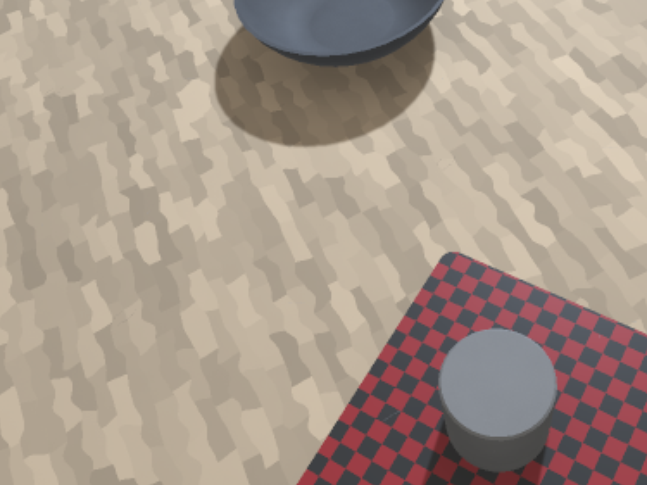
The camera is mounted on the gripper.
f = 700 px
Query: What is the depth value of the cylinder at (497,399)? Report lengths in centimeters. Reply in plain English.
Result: Looks like 30.7 cm.
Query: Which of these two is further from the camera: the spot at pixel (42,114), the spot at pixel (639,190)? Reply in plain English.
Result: It would be the spot at pixel (42,114).
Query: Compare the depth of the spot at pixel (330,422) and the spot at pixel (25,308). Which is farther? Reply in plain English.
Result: It would be the spot at pixel (25,308).
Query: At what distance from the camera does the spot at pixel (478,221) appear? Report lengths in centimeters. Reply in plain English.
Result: I'd estimate 42.6 cm.
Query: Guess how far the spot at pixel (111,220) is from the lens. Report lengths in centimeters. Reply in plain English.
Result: Maybe 48.8 cm.
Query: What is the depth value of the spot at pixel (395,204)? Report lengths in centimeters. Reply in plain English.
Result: Approximately 44.6 cm.
